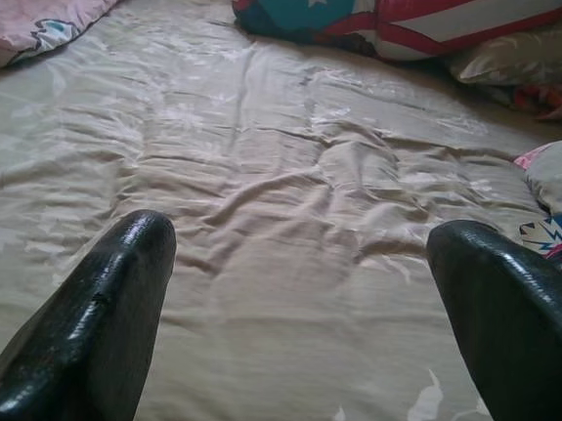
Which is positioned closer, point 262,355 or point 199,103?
point 262,355

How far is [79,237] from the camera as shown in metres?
0.402

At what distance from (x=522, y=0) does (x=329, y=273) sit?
0.866 meters

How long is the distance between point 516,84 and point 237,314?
98.1 centimetres

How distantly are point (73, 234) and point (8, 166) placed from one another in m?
0.134

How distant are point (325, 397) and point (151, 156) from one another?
37.6 cm

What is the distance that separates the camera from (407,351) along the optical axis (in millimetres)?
391

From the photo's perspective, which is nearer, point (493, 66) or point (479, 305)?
point (479, 305)

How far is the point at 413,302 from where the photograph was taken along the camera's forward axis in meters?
0.445

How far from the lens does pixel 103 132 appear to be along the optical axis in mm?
551

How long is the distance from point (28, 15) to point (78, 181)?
0.490 meters

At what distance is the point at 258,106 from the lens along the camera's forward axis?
737 mm

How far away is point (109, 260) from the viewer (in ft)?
0.236

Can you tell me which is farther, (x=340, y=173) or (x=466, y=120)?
(x=466, y=120)

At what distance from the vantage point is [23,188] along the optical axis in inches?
16.93

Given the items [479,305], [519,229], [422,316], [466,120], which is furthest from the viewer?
[466,120]

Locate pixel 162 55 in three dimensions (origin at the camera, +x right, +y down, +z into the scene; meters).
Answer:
(-0.246, -0.322, 0.809)

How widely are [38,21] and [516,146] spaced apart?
3.287 feet

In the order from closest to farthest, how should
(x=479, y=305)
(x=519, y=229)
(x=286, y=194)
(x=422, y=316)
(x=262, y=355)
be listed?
(x=479, y=305) < (x=262, y=355) < (x=422, y=316) < (x=286, y=194) < (x=519, y=229)

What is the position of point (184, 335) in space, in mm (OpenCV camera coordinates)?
(-86, 112, 347)

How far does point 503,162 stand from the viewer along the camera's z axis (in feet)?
2.626

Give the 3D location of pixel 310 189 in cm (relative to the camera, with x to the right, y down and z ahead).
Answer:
(4.1, -3.1, 56.9)

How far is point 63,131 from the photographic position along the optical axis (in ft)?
1.732
